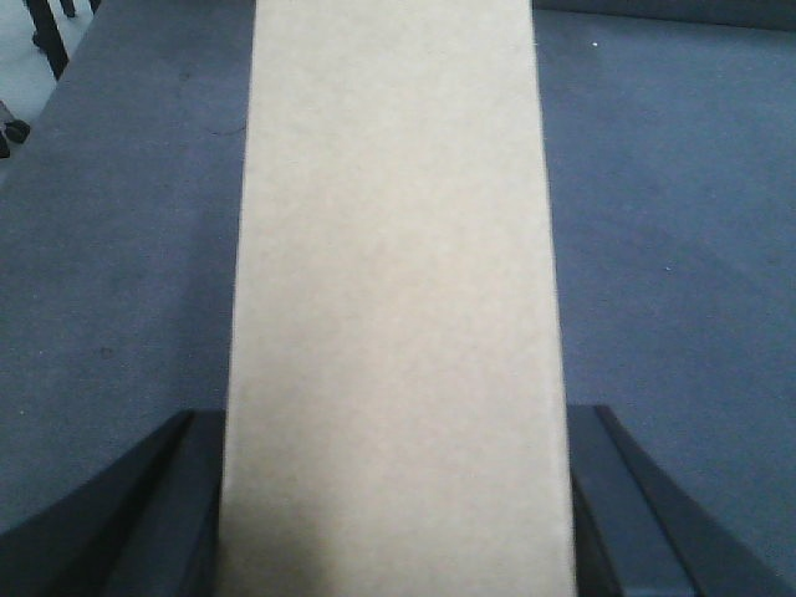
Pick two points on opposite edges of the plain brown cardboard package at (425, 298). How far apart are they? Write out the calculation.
True size ≈ 4.6 cm
Edges: (235, 298), (556, 298)
Size in pixels = 556 - 235 = 321 px
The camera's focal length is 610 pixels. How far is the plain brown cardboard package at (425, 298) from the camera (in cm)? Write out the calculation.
Distance = focal length * true size / size in pixels = 610 * 4.6 / 321 = 8.7 cm
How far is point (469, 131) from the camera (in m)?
0.096
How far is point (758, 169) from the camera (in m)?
0.630
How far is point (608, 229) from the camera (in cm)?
55.6
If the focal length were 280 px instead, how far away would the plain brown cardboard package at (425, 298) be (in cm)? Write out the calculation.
Distance = focal length * true size / size in pixels = 280 * 4.6 / 321 = 4.0 cm
